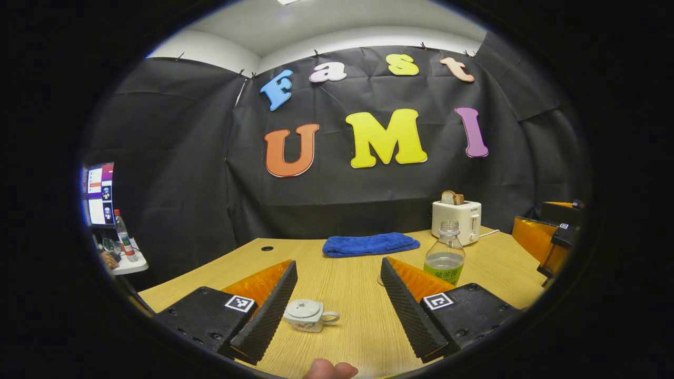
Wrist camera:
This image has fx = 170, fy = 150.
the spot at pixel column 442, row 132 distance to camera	62.5 centimeters.
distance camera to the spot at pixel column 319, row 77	81.5 centimeters.
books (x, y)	Not visible.
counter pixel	column 353, row 295
